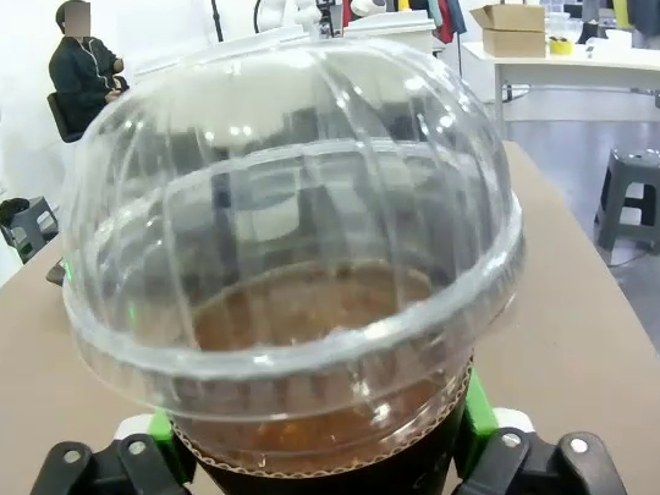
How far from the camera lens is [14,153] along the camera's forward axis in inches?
94.52

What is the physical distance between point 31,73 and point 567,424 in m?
3.331

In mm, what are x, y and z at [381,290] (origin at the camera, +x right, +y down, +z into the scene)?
(8, 7, 69)

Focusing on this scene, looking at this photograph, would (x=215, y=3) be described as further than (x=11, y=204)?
No

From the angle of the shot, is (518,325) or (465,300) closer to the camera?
(465,300)

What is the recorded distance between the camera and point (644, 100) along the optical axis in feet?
11.928

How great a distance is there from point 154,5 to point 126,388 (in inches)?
102.14

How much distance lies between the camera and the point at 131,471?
83mm

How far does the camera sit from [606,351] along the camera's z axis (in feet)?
0.720

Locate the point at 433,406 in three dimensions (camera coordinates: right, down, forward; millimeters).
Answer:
(20, 31, 81)

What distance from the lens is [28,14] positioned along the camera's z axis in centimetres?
221.2

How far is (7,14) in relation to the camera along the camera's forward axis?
205.3cm

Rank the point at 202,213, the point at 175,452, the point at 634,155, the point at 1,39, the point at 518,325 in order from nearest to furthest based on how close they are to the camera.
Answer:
the point at 202,213
the point at 175,452
the point at 518,325
the point at 634,155
the point at 1,39

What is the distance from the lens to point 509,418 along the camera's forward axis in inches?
3.86

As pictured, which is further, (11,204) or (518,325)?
(11,204)

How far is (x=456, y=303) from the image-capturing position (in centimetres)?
6.8

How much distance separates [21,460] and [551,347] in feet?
1.076

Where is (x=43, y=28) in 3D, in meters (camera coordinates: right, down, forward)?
(-2.008, -1.521, 2.372)

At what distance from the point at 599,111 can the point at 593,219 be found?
2371mm

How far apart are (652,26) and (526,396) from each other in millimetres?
5774

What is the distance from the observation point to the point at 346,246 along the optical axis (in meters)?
0.070

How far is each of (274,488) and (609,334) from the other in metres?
0.236

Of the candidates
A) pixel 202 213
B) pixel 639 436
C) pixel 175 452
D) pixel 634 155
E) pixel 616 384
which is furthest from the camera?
pixel 634 155
